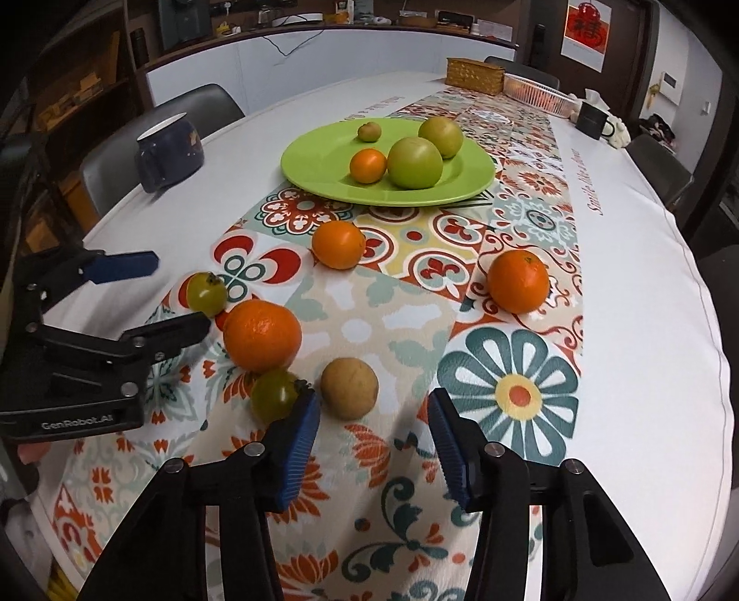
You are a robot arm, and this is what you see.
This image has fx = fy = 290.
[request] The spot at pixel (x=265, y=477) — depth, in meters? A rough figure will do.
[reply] 0.07
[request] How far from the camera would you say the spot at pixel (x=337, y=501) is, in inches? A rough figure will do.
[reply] 4
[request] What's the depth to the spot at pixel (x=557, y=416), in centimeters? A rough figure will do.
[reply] 13
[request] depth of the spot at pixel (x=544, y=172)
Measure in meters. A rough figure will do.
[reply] 0.29
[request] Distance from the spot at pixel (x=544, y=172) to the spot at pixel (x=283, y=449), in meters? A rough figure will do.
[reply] 0.40
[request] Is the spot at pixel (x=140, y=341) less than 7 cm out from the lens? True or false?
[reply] False.
